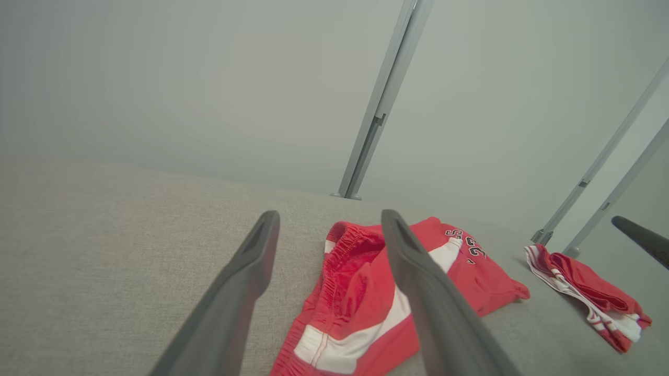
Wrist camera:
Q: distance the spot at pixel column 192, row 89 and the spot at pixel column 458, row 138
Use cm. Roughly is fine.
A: About 74 cm.
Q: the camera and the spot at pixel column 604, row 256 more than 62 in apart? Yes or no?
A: No.
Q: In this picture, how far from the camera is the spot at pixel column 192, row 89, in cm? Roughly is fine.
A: I'd estimate 55 cm.
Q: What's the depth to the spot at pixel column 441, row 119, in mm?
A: Around 752 mm.
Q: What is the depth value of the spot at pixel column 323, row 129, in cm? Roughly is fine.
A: I'd say 68 cm.
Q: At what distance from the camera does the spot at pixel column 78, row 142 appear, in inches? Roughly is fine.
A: Roughly 21 in from the viewpoint.
